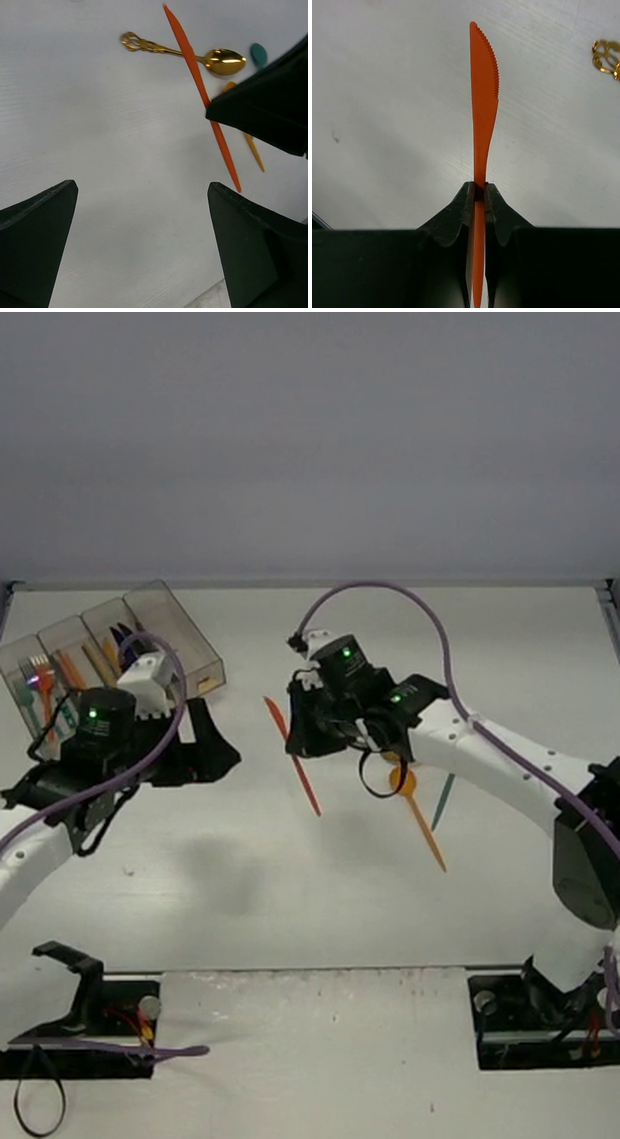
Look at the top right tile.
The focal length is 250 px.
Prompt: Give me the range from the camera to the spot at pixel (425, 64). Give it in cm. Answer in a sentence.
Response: Measured from the camera, the spot at pixel (425, 64) is 28.9cm away.

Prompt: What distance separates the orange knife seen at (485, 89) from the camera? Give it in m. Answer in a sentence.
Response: The orange knife seen at (485, 89) has a depth from the camera of 0.117m.

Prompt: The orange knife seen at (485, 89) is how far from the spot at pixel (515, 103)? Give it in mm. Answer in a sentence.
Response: Taking depth into account, the spot at pixel (515, 103) and the orange knife seen at (485, 89) are 146mm apart.

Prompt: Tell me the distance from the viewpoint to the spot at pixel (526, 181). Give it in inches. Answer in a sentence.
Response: The camera sees the spot at pixel (526, 181) at a depth of 10.4in.

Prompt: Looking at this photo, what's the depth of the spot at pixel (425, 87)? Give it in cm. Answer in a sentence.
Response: Seen from the camera, the spot at pixel (425, 87) lies at a depth of 29.5cm.

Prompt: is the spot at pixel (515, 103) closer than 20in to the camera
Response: Yes

